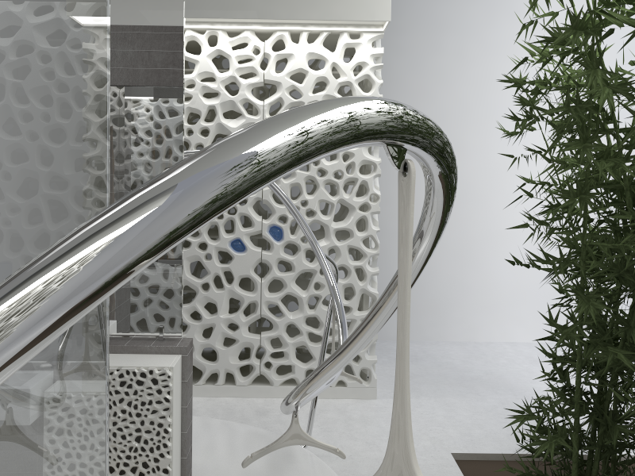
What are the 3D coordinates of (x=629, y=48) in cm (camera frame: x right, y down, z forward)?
(361, -219, 817)

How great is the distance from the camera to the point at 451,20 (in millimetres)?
8087

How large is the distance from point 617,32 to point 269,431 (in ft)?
20.1

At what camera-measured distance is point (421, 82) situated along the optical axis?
26.7 feet

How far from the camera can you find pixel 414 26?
8080 mm

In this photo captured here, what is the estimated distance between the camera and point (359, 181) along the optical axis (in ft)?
19.5

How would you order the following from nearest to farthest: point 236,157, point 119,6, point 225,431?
point 236,157
point 119,6
point 225,431

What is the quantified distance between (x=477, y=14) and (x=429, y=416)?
4762mm

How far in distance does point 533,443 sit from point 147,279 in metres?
2.11

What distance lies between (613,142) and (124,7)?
6454mm

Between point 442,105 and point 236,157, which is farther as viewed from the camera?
point 442,105

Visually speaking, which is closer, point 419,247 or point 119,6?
point 419,247

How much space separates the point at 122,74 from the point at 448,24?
5387 mm

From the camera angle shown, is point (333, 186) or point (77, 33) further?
point (333, 186)

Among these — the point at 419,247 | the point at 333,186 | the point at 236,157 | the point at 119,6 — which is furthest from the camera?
the point at 333,186

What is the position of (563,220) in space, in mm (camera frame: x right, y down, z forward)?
(2883, -202, 8309)

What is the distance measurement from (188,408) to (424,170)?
2852 millimetres

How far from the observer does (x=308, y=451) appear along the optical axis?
451 centimetres

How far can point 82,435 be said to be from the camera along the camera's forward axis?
6.03 feet

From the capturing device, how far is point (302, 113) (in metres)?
0.70

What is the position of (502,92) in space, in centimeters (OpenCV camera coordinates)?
(214, -169, 817)

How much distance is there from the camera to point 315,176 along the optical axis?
592 cm

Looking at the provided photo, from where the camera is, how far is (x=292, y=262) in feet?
19.6
